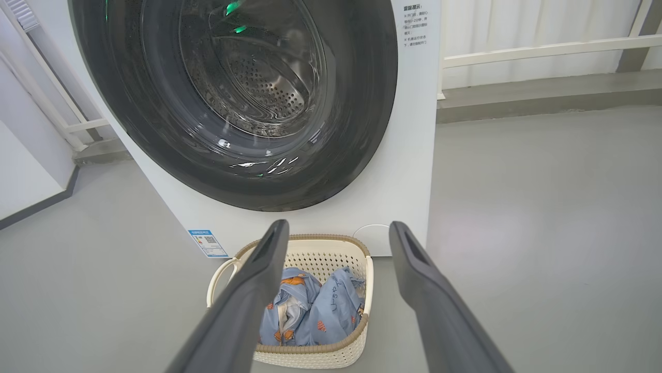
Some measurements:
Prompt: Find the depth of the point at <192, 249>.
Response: 0.757m.

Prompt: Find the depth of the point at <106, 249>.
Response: 0.839m.

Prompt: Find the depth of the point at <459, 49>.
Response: 1.122m.

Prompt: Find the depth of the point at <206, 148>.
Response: 0.463m.

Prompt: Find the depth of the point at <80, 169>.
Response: 1.498m.

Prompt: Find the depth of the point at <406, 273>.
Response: 0.084m.

